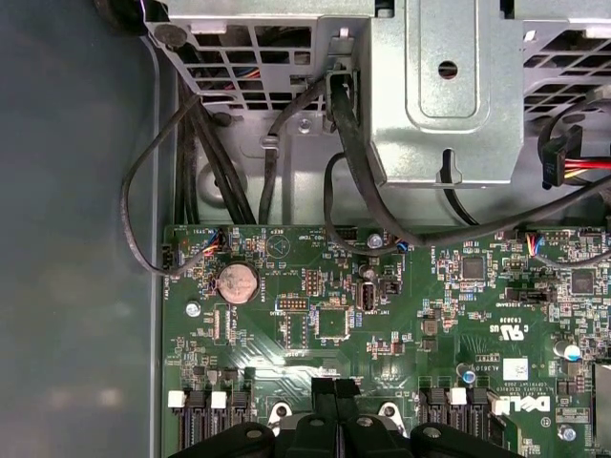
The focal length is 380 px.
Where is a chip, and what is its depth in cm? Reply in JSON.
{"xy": [582, 279], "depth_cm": 19.7}
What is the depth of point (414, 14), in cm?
11.8
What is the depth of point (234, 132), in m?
0.218
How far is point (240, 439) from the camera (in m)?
0.096
